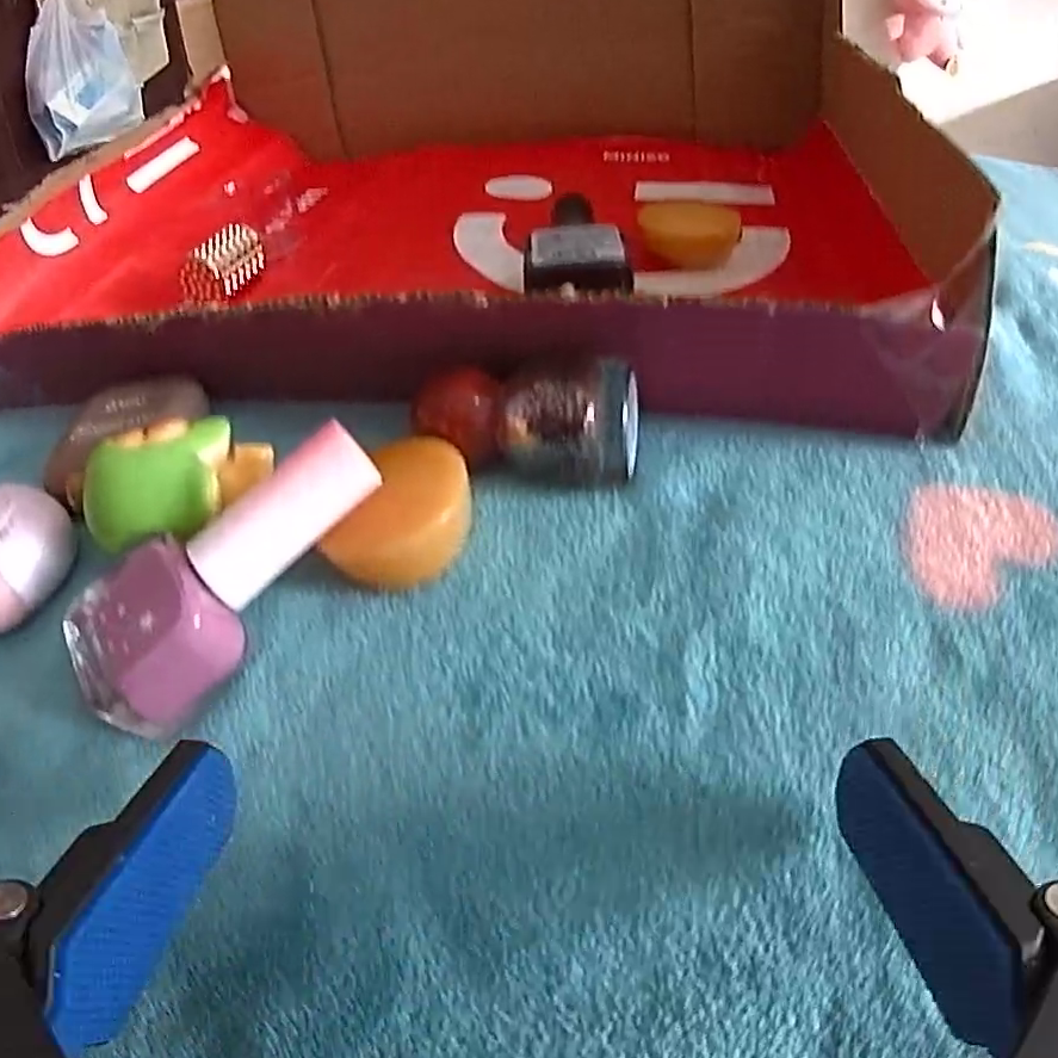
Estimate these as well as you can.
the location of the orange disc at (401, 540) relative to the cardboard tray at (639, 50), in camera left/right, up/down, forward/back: 8.4cm left, 26.0cm down and 17.8cm back
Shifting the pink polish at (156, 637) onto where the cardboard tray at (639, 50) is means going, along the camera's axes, 13.0cm right, 27.9cm up and 19.6cm forward.
